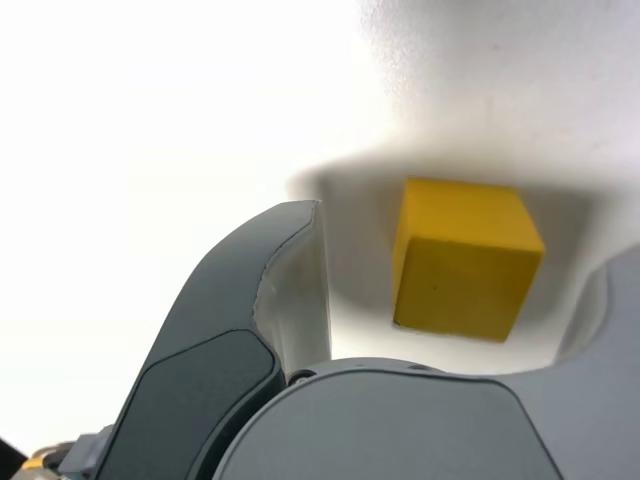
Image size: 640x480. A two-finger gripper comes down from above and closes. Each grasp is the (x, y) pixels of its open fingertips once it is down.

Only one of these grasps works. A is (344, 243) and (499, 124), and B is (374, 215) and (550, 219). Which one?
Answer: B

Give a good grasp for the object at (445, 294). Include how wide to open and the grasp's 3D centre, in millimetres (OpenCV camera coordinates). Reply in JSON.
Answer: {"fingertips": [[384, 279], [544, 179]], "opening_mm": 63, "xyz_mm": [47, -2, 132]}

